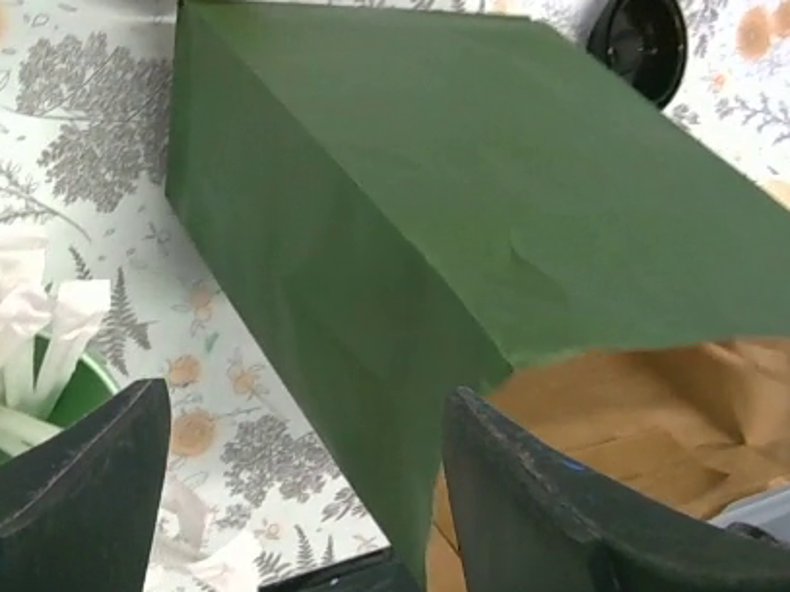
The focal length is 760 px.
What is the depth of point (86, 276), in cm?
41.0
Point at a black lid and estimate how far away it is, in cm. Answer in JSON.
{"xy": [637, 39], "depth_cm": 53.6}
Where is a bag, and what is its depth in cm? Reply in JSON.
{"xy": [433, 204], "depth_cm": 24.8}
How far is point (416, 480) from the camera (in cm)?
23.7
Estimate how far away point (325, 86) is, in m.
0.302
